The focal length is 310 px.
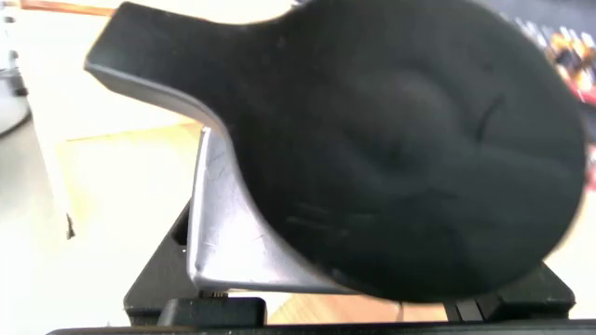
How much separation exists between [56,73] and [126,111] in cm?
14.5

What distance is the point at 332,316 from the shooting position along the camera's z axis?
0.451m

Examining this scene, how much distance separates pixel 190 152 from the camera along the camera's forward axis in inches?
27.58

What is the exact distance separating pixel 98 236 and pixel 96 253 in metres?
0.033

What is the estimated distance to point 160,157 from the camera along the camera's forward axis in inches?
26.12

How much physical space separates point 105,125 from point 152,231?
31.6cm

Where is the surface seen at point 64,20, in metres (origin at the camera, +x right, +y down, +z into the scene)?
(-0.401, -0.253, 0.521)

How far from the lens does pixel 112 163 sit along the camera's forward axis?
0.616 meters

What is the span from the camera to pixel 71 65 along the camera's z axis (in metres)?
0.566

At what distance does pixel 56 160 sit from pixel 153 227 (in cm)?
26.7

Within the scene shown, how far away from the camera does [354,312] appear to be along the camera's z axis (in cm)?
46.6

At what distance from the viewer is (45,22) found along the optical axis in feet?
1.661

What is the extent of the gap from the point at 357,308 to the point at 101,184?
508 millimetres

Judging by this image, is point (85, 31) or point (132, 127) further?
point (132, 127)

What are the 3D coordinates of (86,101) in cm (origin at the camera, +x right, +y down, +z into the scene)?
(-43.2, -13.3, 61.9)

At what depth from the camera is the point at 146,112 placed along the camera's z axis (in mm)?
707

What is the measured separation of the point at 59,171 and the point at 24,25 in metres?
0.254

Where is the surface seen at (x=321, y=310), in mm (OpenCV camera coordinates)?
(39, 219, 457)

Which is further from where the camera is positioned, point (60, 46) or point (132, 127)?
point (132, 127)

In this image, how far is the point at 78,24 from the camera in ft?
1.754
